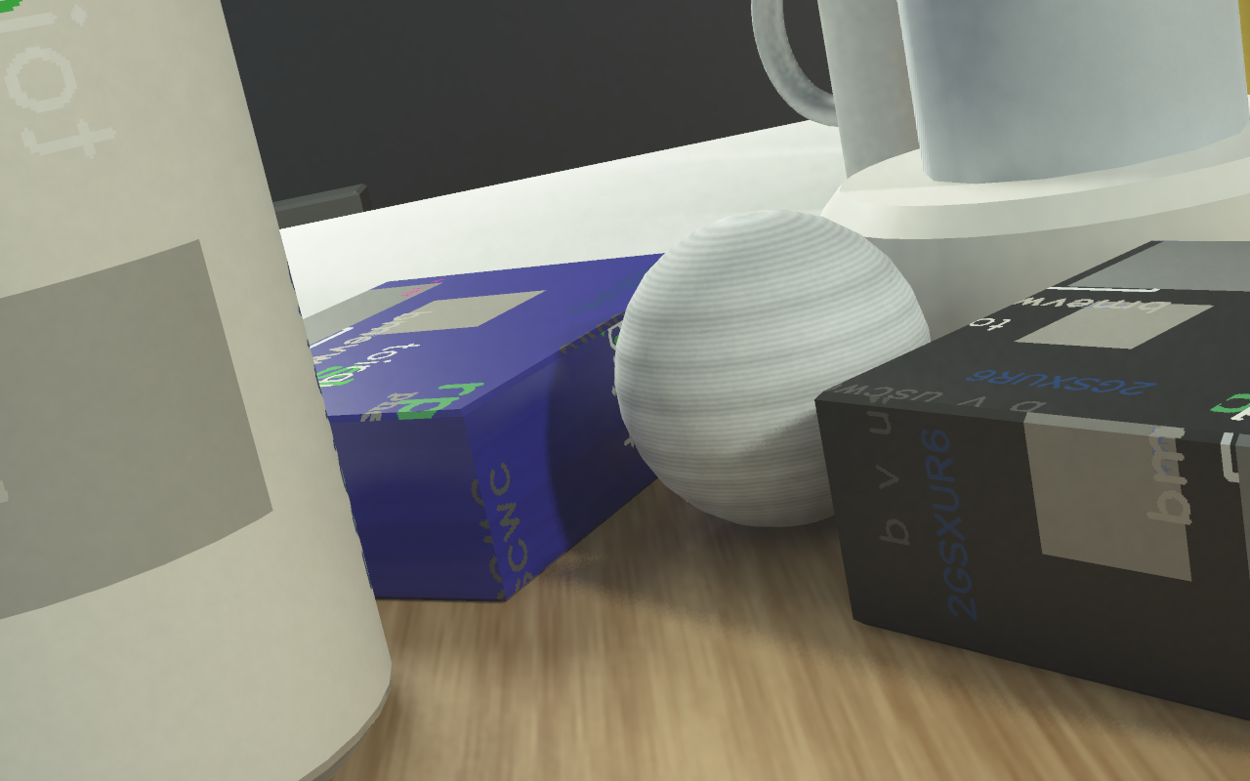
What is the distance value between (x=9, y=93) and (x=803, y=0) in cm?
365.4

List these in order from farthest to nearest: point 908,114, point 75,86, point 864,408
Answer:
point 908,114 → point 864,408 → point 75,86

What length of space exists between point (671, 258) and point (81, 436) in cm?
8.7

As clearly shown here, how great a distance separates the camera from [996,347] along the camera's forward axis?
179mm

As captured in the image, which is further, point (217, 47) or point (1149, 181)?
point (1149, 181)

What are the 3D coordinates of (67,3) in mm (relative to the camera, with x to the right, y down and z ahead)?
(-49, -34, 142)

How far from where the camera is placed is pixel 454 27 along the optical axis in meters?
4.199

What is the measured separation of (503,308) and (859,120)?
20.6cm

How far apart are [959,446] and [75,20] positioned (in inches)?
3.69

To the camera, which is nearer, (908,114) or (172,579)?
(172,579)

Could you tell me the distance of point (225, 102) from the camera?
16.1 cm

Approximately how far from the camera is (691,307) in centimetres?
20.0

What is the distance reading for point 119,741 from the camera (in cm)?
15.0

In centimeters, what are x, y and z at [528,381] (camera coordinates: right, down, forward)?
(-1.3, -0.1, 21.8)

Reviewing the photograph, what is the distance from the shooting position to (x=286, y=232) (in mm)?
668

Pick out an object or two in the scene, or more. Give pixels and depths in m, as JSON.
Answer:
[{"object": "ball", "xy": [755, 358], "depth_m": 0.195}]

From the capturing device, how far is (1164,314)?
0.584 feet

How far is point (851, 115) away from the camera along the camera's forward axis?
446 millimetres
